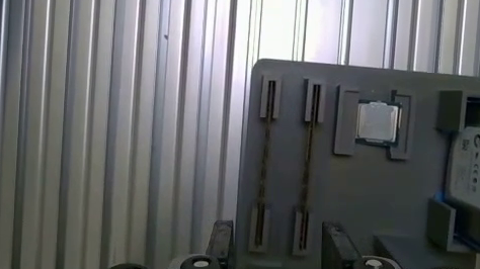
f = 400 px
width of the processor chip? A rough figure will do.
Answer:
about 3 centimeters
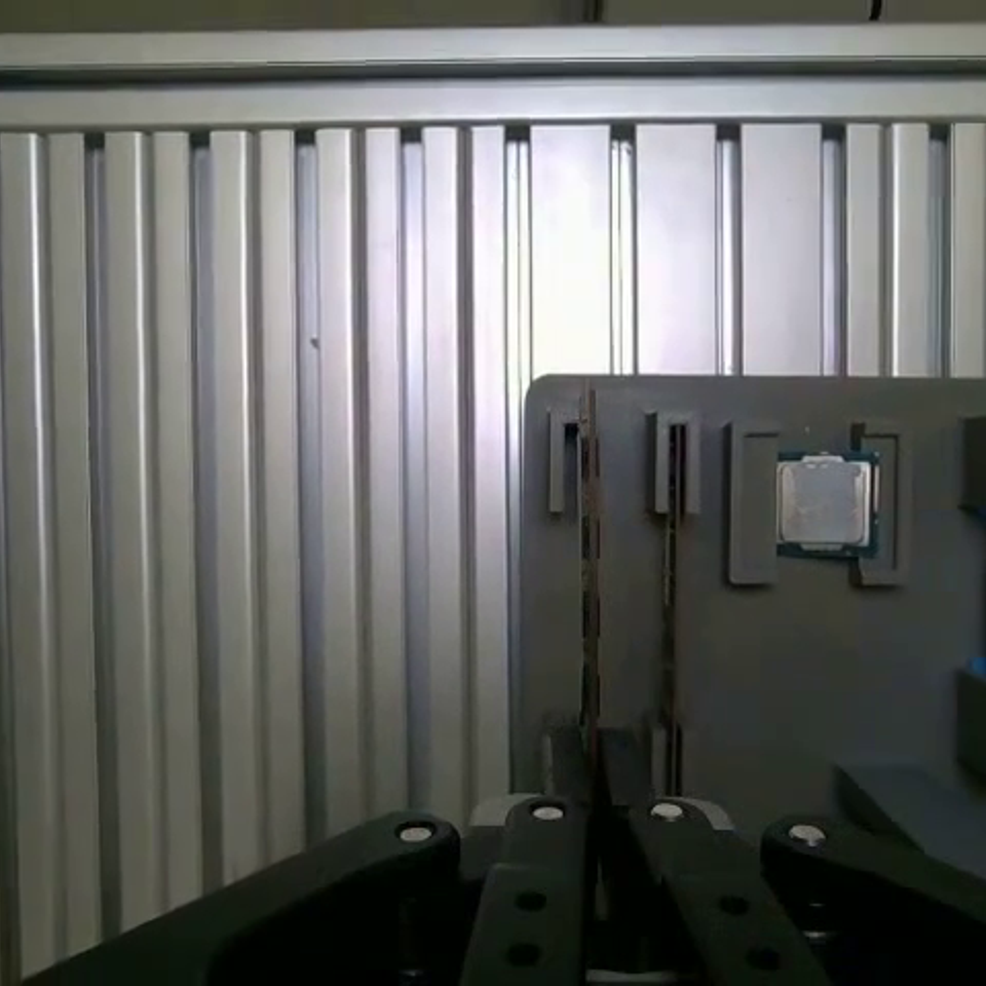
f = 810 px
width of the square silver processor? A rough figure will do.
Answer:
about 3 centimeters
